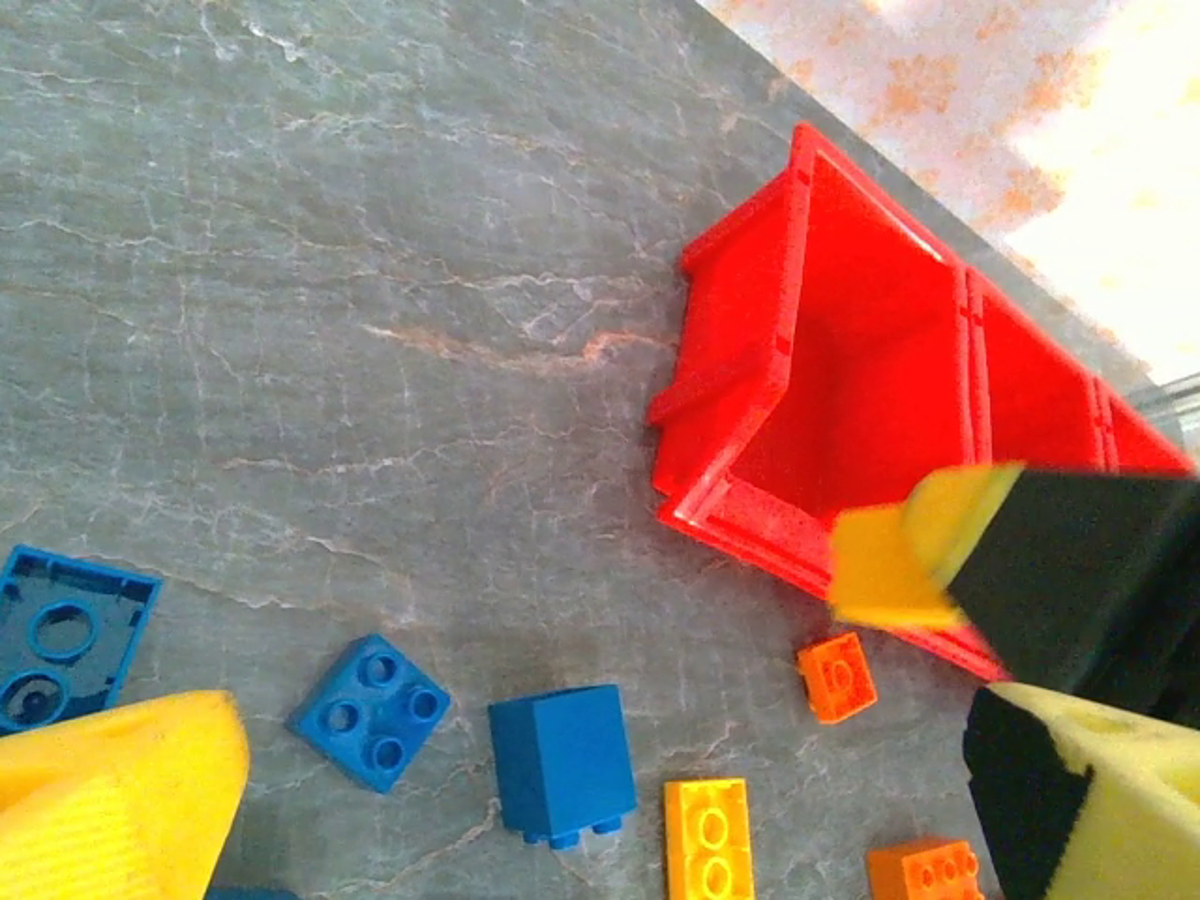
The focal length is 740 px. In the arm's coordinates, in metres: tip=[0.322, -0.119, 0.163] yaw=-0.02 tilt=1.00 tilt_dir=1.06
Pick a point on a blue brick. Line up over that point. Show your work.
Blue brick: at (372, 711)
Going straight down, the gripper lands at: (308, 739)
Offset right in the image ≈ 0.016 m
Offset up in the image ≈ 0.007 m
Image right, in the arm's axes = (cos(yaw), sin(yaw)) = (cos(-0.02), sin(-0.02)) = (1.000, -0.020)
Image up, in the arm's axes = (-sin(yaw), cos(yaw)) = (0.020, 1.000)
Move = offset right * image right + offset up * image up = 0.016 * (1.000, -0.020) + 0.007 * (0.020, 1.000) = (0.016, 0.007) m
New position = tip + move = (0.322, -0.119) + (0.016, 0.007) = (0.338, -0.112) m
Distance to move = sqrt(0.016^2 + 0.007^2) = 0.017 m
Lined up to begin with (within 0.02 m)? 0.017 < 0.02, so yes
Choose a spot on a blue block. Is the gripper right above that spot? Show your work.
Blue block: at (565, 769)
Going straight down, the gripper lands at: (308, 739)
Offset right in the image ≈ 0.071 m
Offset up in the image ≈ -0.009 m
Image right, in the arm's axes = (cos(yaw), sin(yaw)) = (cos(-0.02), sin(-0.02)) = (1.000, -0.020)
Image up, in the arm's axes = (-sin(yaw), cos(yaw)) = (0.020, 1.000)
Move = offset right * image right + offset up * image up = 0.071 * (1.000, -0.020) + (-0.009) * (0.020, 1.000) = (0.071, -0.010) m
New position = tip + move = (0.322, -0.119) + (0.071, -0.010) = (0.393, -0.129) m
Distance to move = sqrt(0.071^2 + (-0.010)^2) = 0.072 m
Lined up (within 0.02 m)? 0.072 >= 0.02, so no
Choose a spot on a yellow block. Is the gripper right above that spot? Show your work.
Yellow block: at (709, 867)
Going straight down, the gripper lands at: (308, 739)
Offset right in the image ≈ 0.143 m
Offset up in the image ≈ -0.042 m
Image right, in the arm's axes = (cos(yaw), sin(yaw)) = (cos(-0.02), sin(-0.02)) = (1.000, -0.020)
Image up, in the arm's axes = (-sin(yaw), cos(yaw)) = (0.020, 1.000)
Move = offset right * image right + offset up * image up = 0.143 * (1.000, -0.020) + (-0.042) * (0.020, 1.000) = (0.142, -0.045) m
New position = tip + move = (0.322, -0.119) + (0.142, -0.045) = (0.464, -0.164) m
Distance to move = sqrt(0.142^2 + (-0.045)^2) = 0.149 m
Lined up (within 0.02 m)? 0.149 >= 0.02, so no
